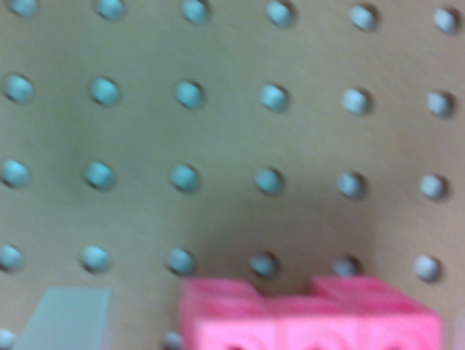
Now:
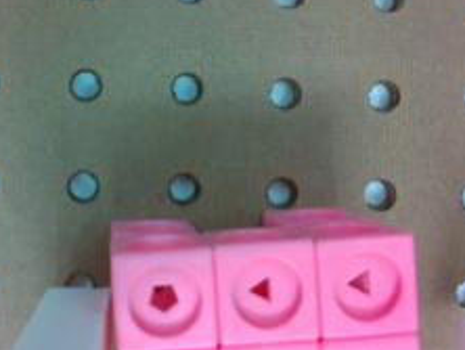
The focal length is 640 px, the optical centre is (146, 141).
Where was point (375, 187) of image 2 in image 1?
[427, 263]
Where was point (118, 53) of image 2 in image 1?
[212, 150]
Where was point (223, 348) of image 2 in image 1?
out of view
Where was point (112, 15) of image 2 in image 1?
[207, 119]
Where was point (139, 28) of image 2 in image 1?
[230, 129]
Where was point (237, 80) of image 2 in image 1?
[312, 173]
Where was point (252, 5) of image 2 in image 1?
[325, 110]
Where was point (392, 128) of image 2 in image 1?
[443, 215]
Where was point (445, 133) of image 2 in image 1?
out of view
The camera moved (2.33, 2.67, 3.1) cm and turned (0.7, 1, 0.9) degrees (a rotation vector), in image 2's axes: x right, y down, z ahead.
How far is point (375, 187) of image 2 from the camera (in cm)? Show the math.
Same point in image 1: (427, 263)
Lens distortion: small
With the camera's turn undone = (427, 263) rotated by (-0.7, -1, -0.9) degrees = (416, 266)
Parallax in y = 266 - 187 = 79 px
Pixels from centre = 266 - 141 = 125 px
Depth = (focal length × move down - pixels from centre × move ahead) / parallax = (640 × 2.67 - 125 × 3.1) / 79 = (1708.8 - 387.5) / 79 = 1321.3 / 79 = 16.7 cm
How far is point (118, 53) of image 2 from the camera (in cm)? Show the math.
Same point in image 1: (212, 150)
Lens distortion: small
With the camera's turn undone = (212, 150) rotated by (-0.7, -1, -0.9) degrees = (201, 157)
Parallax in y = 157 - 53 = 104 px
Pixels from centre = 157 - 141 = 16 px
Depth = (focal length × move down - pixels from centre × move ahead) / parallax = (640 × 2.67 - 16 × 3.1) / 104 = (1708.8 - 49.6) / 104 = 1659.2 / 104 = 16.0 cm
